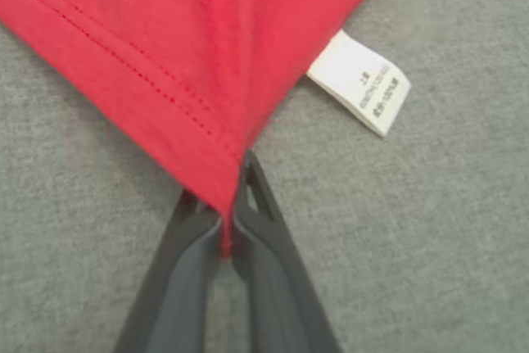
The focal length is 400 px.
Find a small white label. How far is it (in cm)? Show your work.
Location: (362, 79)
Edge pixels: (323, 51), (399, 109)
Apparent size = √((399 - 323)² + (109 - 51)²) = 96 px
Real size ≈ 3.1 cm
Distance = focal length × real size / apparent size = 400 × 3.1 / 96 = 12.9 cm
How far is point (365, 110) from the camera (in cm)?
12.2
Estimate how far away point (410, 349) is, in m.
0.098
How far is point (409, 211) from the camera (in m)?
0.113
